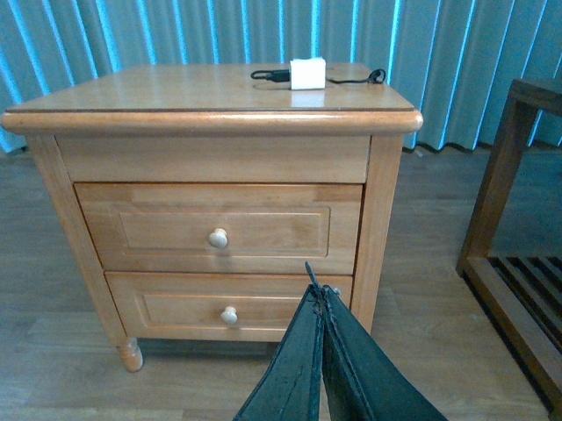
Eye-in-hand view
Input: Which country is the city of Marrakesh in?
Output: Marrakesh is in Morocco.
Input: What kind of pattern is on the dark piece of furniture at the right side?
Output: Parallel slats
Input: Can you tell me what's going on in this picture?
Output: A pale wooden cabinet with round knobs stands on a greyish floor, with a small white block and a dark cord on top and a dark pointed gripper reaching in from below.
Input: I'd like to know which is nearer the camera: point (150, 159) or point (335, 401).
Output: point (335, 401)
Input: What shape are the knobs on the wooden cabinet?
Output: Round
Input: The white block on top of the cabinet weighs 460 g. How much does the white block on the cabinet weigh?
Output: 460 g
